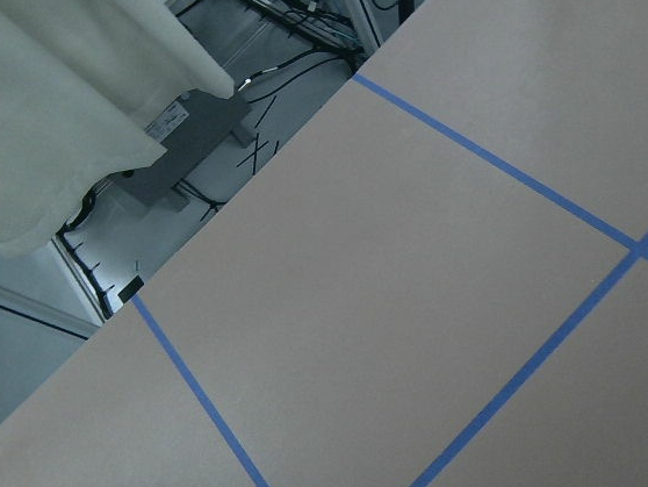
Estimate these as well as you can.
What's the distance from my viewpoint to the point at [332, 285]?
57.7 cm
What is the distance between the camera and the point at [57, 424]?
63.1 cm
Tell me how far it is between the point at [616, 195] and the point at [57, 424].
65.3 cm
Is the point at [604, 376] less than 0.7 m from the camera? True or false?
true
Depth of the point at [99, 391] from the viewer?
63.2 cm
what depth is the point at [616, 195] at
50.3 cm
